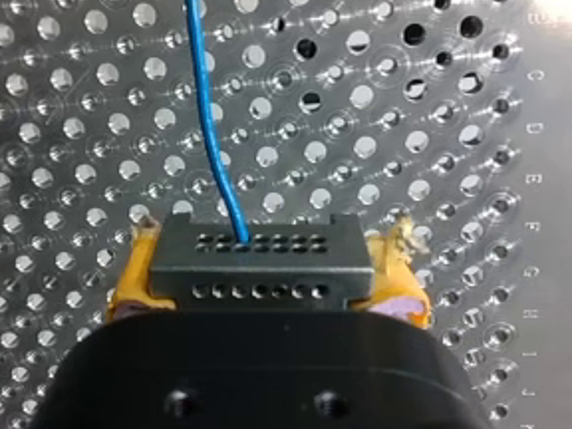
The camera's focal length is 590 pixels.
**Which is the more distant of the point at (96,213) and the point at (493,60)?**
point at (96,213)

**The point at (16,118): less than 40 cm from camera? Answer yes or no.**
yes

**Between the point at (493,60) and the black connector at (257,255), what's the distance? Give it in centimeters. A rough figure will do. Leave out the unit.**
14

